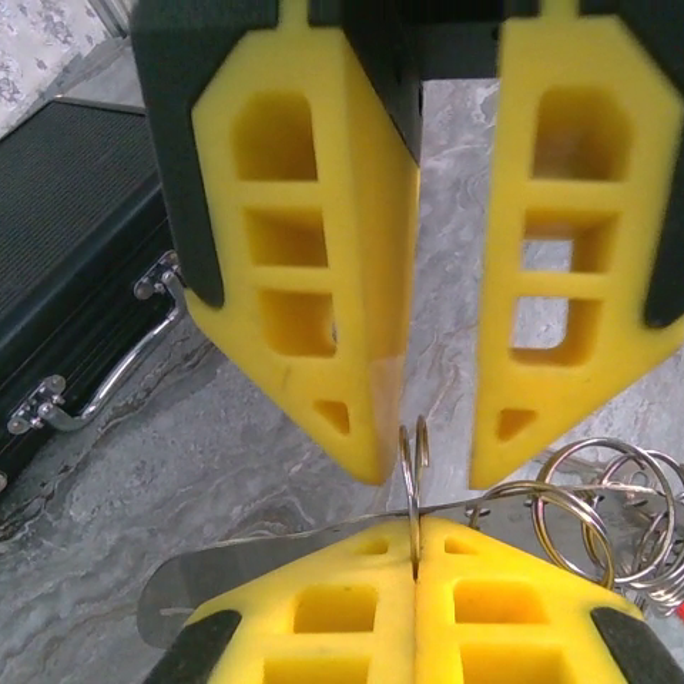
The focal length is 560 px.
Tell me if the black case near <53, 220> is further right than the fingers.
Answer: No
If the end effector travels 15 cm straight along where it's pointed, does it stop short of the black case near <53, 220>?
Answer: Yes
